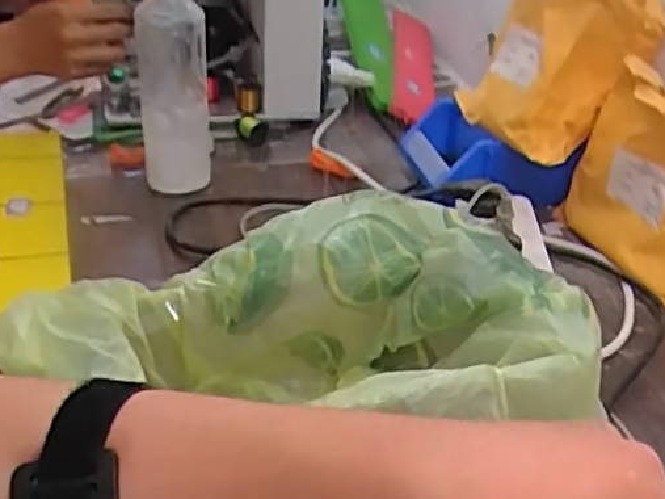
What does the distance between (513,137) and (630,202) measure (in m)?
0.131

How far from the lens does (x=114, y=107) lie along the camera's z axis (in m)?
1.132

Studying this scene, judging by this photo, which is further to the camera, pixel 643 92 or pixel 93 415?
pixel 643 92

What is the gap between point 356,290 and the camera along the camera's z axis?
516 millimetres

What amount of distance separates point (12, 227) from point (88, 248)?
9.1 cm

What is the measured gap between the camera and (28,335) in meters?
0.446

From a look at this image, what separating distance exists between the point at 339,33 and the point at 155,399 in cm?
162.7

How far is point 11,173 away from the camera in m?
0.881

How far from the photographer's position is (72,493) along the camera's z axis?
281 millimetres

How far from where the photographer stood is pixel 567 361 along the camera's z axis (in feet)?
1.398

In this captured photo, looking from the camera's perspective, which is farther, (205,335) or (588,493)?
(205,335)

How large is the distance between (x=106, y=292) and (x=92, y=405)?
0.196 meters

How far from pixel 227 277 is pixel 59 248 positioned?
10.52 inches

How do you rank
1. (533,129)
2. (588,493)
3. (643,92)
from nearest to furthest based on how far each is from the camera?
(588,493)
(643,92)
(533,129)

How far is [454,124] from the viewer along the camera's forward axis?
36.87 inches

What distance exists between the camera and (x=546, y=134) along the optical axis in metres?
0.775

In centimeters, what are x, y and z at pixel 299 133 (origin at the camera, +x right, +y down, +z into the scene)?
(-4.4, -15.5, 108.0)

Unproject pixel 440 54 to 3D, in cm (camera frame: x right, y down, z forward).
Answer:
(18.5, -33.5, 137.3)

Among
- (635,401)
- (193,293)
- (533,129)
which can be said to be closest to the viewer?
(193,293)

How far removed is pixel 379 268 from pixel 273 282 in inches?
2.66

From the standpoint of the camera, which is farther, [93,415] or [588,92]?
[588,92]

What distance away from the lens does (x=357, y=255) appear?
50.8 centimetres

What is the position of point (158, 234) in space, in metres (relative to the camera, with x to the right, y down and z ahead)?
(-0.173, -0.015, 0.809)
